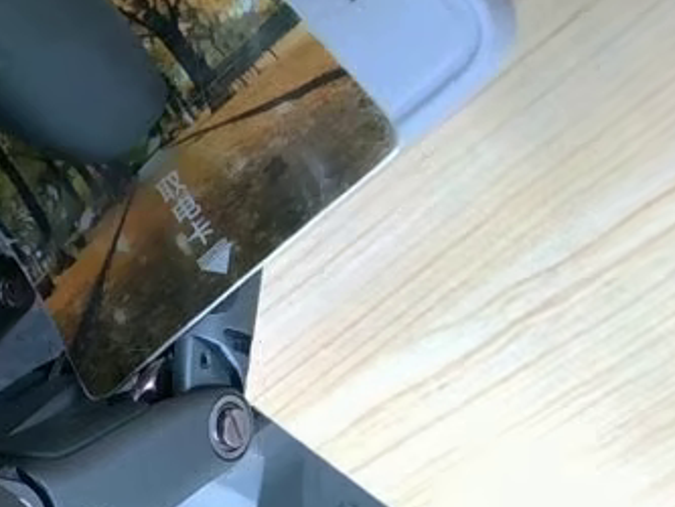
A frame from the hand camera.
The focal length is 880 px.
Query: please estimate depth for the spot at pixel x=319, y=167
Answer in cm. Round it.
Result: 13 cm
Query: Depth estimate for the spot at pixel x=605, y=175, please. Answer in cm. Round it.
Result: 20 cm
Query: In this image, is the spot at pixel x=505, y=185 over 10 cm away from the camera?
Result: yes
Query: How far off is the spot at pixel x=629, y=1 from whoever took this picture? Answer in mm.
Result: 181 mm
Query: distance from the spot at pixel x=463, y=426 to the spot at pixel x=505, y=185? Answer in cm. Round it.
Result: 7 cm
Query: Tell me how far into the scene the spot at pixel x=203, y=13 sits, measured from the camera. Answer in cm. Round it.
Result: 13 cm
